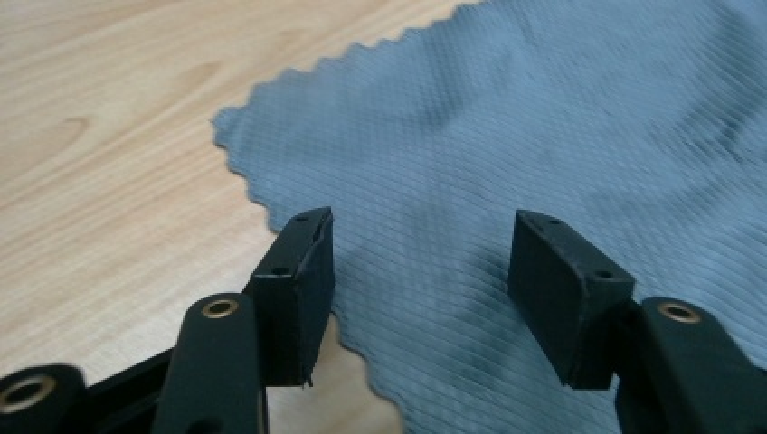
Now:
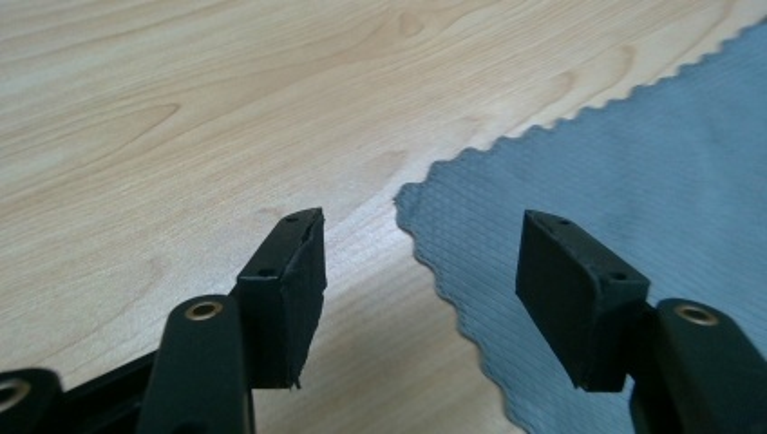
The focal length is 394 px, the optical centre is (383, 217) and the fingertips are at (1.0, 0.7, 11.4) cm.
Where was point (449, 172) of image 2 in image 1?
[270, 96]
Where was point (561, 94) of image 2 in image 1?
[377, 6]
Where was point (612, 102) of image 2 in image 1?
[434, 22]
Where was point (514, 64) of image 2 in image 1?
out of view
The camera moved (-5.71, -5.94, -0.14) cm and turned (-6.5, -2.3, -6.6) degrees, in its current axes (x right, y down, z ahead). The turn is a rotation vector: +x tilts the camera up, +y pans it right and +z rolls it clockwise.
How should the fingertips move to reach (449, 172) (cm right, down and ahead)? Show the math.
Match in image 1: (270, 96)
Lens distortion: small
Corrected for the turn = (270, 96) rotated by (6.5, 2.3, 6.6) degrees = (300, 35)
Disparity in x = 300 - 449 = -149 px
Pixels from centre = 300 - 383 = -83 px
Depth = (focal length × move right - pixels from centre × move ahead) / disparity = (394 × (-5.71) - (-83) × (-0.14)) / (-149) = (-2249.74 - 11.62) / (-149) = -2261.36 / (-149) = 15.2 cm
Right of the camera = (x - centre x) × depth / focal length = (449 - 383) × 15.2 / 394 = 2.5 cm
Down from the camera = (y - centre y) × depth / focal length = (172 - 217) × 15.2 / 394 = -1.7 cm
From the fingertips = (right, down, depth) - fingertips = (2.5, -1.7, 15.2) - (1.0, 0.7, 11.4) = (1.5, -2.4, 3.8) cm
Between the fingers? no
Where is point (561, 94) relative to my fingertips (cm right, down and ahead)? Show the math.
Match in image 1: (377, 6)
Lens distortion: small
Corrected for the turn = (377, 6) rotated by (6.5, 2.3, 6.6) degrees = (422, -54)
Disparity in y = -54 - 94 = -148 px
Pixels from centre = -54 - 217 = -271 px
Depth = (focal length × move down - pixels from centre × move ahead) / disparity = (394 × (-5.94) - (-271) × (-0.14)) / (-148) = (-2340.36 - 37.94) / (-148) = -2378.3 / (-148) = 16.1 cm
Right of the camera = (x - centre x) × depth / focal length = (561 - 383) × 16.1 / 394 = 7.3 cm
Down from the camera = (y - centre y) × depth / focal length = (94 - 217) × 16.1 / 394 = -5.0 cm
From the fingertips = (right, down, depth) - fingertips = (7.3, -5.0, 16.1) - (1.0, 0.7, 11.4) = (6.3, -5.7, 4.7) cm
Between the fingers? no
